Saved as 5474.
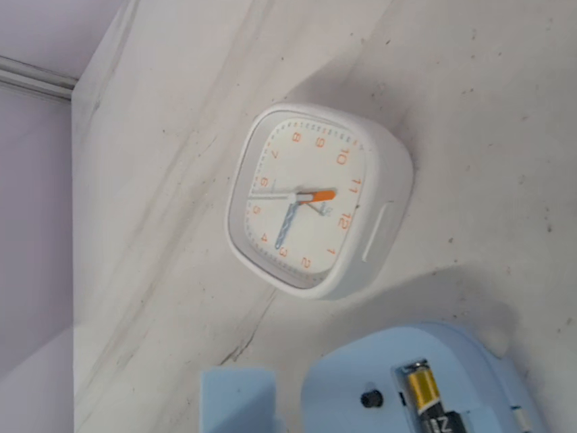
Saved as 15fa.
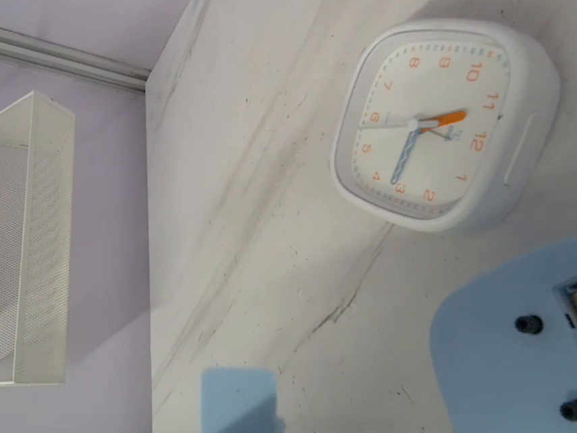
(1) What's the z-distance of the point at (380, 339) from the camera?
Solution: Approx. 11.7 inches.
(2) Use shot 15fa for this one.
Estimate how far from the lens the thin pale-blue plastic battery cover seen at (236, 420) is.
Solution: Approx. 3.8 inches.
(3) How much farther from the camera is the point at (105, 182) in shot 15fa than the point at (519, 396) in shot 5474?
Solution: 19.7 inches.
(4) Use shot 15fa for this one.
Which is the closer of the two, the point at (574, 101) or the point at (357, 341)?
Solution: The point at (574, 101).
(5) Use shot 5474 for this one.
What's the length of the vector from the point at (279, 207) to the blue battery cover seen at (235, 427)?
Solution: Approx. 7.0 inches.
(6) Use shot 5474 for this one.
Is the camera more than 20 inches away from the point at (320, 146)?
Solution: No.
